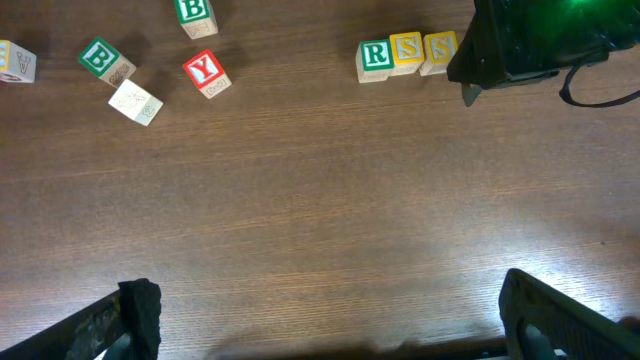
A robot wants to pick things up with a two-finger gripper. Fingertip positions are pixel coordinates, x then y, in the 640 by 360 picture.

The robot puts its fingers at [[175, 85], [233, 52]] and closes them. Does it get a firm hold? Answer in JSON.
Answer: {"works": true}

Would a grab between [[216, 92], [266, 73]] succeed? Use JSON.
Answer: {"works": false, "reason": "finger_hits_object"}

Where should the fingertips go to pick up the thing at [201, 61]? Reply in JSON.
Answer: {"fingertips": [[189, 92], [232, 64]]}

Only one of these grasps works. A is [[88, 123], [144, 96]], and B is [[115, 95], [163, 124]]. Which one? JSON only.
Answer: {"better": "B", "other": "finger_hits_object"}

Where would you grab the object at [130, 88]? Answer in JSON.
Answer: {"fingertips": [[123, 132], [165, 82]]}

